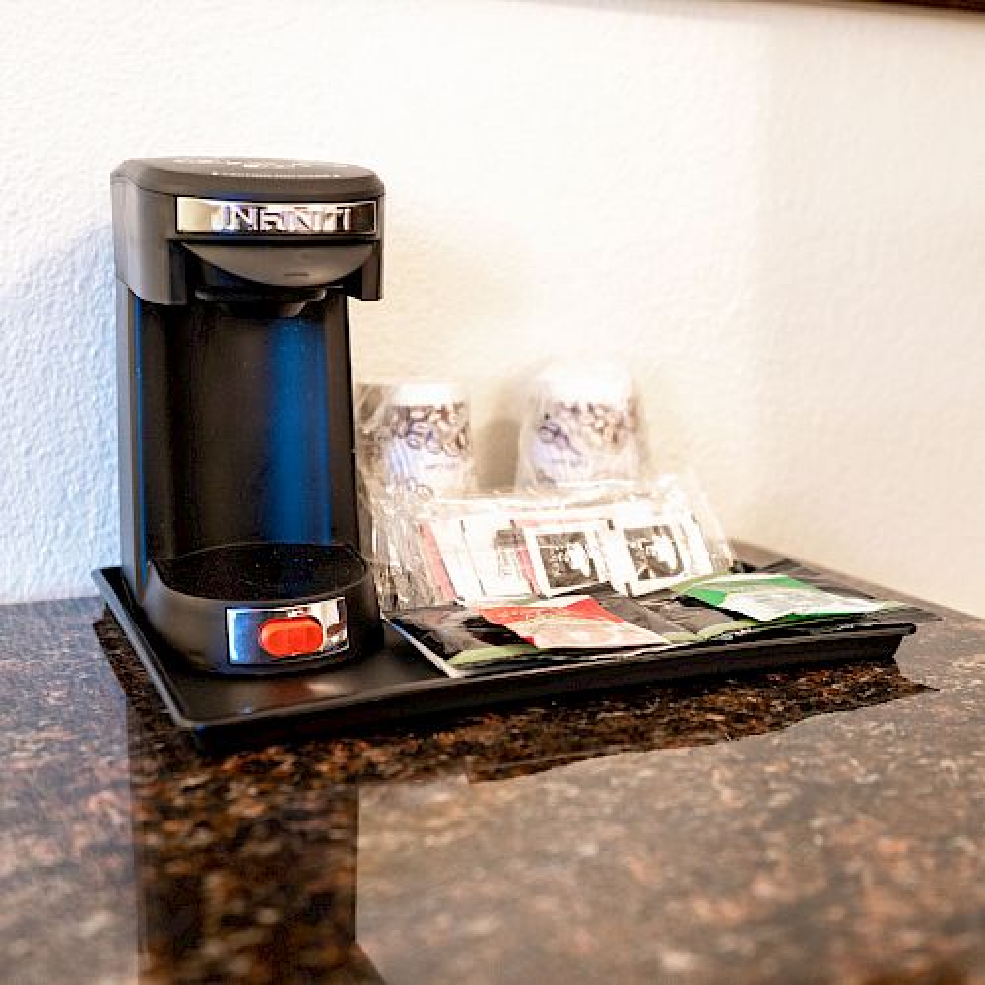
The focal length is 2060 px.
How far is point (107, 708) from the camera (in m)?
0.889
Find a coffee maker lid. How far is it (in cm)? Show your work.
Pixel: (251, 178)
Endpoints: (113, 172), (381, 184)
Span in pixels = √((381 − 113)² + (184 − 172)²) = 268 px
Real span ≈ 11.9 cm
Depth = focal length × real span ÷ span in pixels = 2060 × 11.9 ÷ 268 = 91.5 cm
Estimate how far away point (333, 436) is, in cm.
99.1
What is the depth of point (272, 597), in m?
0.901
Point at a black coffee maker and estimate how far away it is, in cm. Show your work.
Pixel: (243, 406)
Endpoints: (239, 158), (247, 670)
Span in pixels = √((247 − 239)² + (670 − 158)²) = 512 px
Real span ≈ 23.8 cm
Depth = focal length × real span ÷ span in pixels = 2060 × 23.8 ÷ 512 = 95.8 cm
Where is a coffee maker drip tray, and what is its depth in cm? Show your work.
Pixel: (262, 605)
Endpoints: (140, 603), (377, 607)
Span in pixels = √((377 − 140)² + (607 − 603)²) = 237 px
Real span ≈ 10.4 cm
Depth = focal length × real span ÷ span in pixels = 2060 × 10.4 ÷ 237 = 90.4 cm
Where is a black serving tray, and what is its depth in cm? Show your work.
Pixel: (426, 686)
Endpoints: (160, 692), (893, 651)
Span in pixels = √((893 − 160)² + (692 − 651)²) = 734 px
Real span ≈ 31.5 cm
Depth = focal length × real span ÷ span in pixels = 2060 × 31.5 ÷ 734 = 88.4 cm
